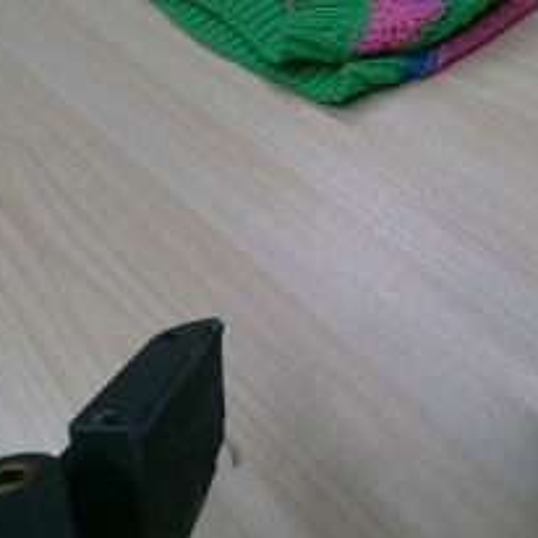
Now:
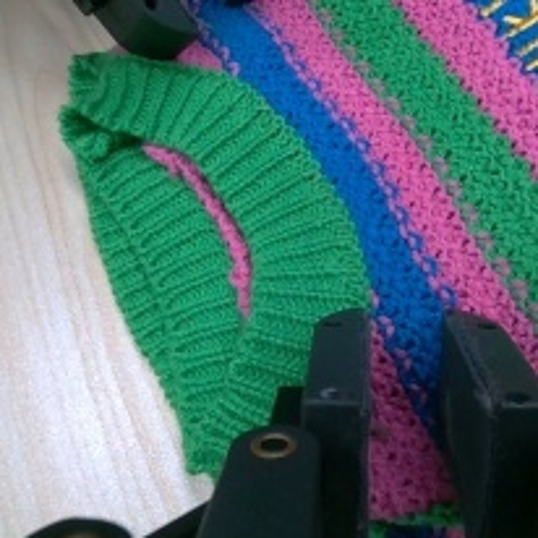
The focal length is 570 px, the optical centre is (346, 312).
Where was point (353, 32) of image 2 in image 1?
out of view
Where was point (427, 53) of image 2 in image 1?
out of view
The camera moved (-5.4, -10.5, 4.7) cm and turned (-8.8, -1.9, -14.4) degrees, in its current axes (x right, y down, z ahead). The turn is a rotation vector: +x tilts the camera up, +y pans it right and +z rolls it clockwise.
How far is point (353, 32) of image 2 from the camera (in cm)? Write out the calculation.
Same point in image 1: out of view, so can't triangulate
Estimated depth ≈ 13.4 cm
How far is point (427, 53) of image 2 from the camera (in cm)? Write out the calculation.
Same point in image 1: out of view, so can't triangulate
Estimated depth ≈ 12.3 cm
